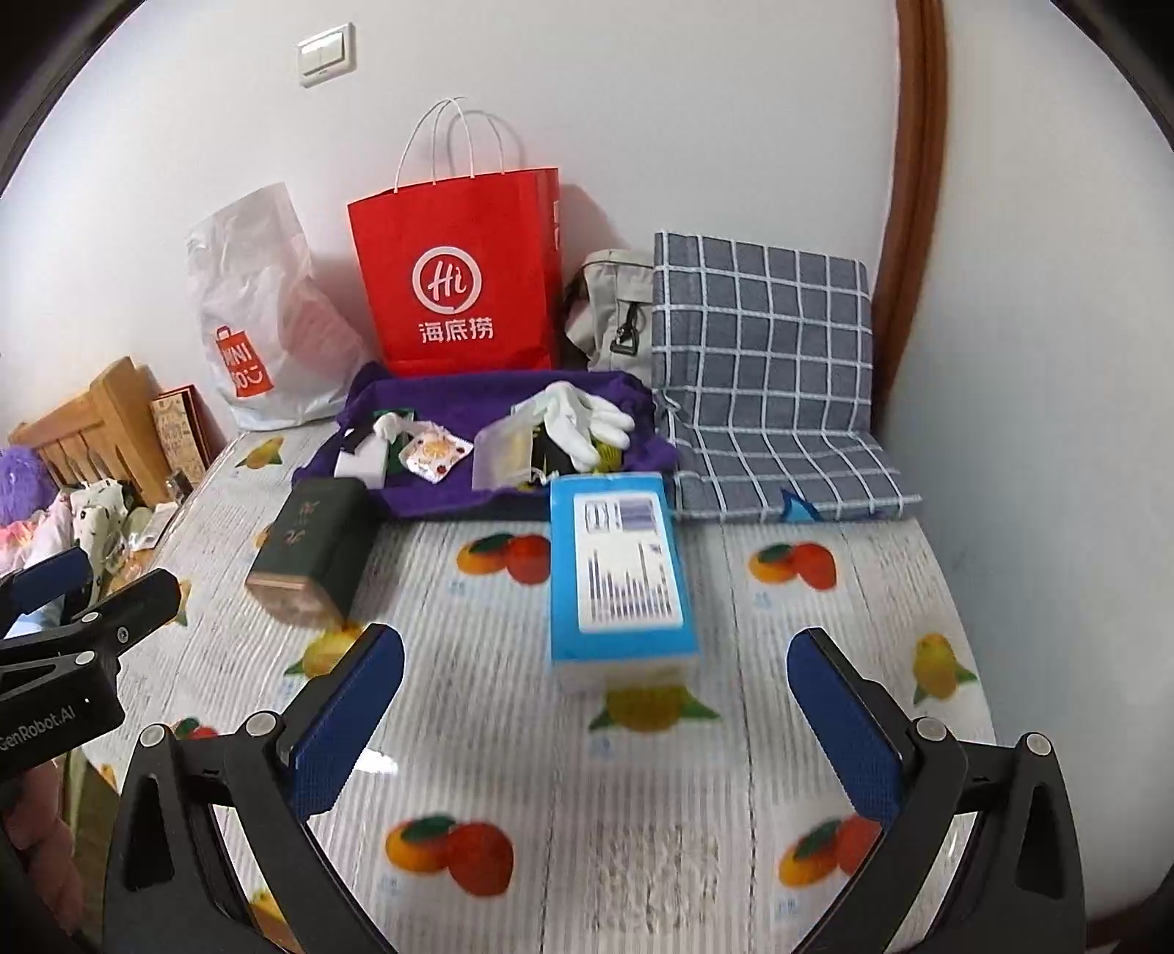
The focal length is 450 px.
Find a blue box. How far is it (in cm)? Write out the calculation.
Location: (621, 569)
Endpoints: (550, 573), (681, 564)
Size in the image = sqrt((681 - 550)^2 + (573 - 564)^2) = 131 px
Actual size: about 8.8 cm
Distance = focal length * actual size / size in the image = 450 * 8.8 / 131 = 30.2 cm
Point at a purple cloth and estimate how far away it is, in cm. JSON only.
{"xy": [456, 397], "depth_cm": 52.8}
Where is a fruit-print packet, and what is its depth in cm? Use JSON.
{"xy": [434, 456], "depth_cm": 45.1}
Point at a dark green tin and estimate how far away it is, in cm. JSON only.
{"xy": [312, 547], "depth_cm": 29.8}
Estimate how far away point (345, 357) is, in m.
0.499
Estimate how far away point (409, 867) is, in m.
0.192
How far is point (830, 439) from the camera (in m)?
0.469
